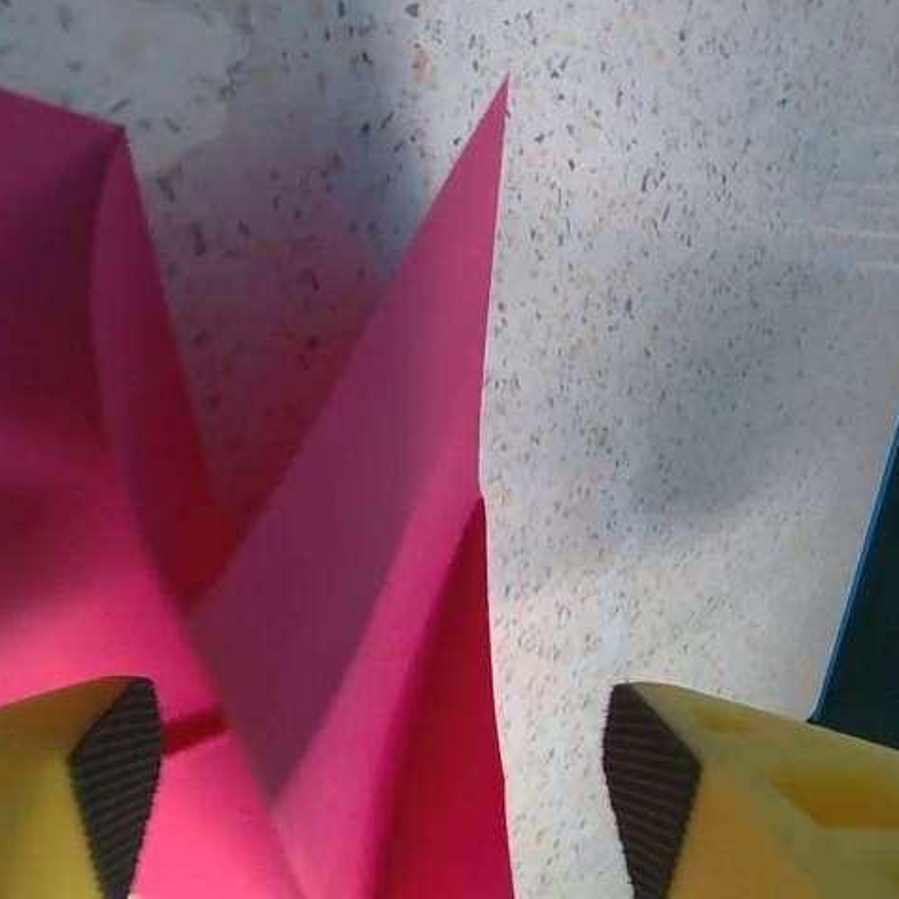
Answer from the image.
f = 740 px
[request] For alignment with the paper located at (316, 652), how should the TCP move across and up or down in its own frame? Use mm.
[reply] left 13 mm, then down 28 mm
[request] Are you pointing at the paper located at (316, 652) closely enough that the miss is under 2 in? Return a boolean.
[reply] true
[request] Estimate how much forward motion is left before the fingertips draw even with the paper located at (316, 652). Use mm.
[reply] 41 mm
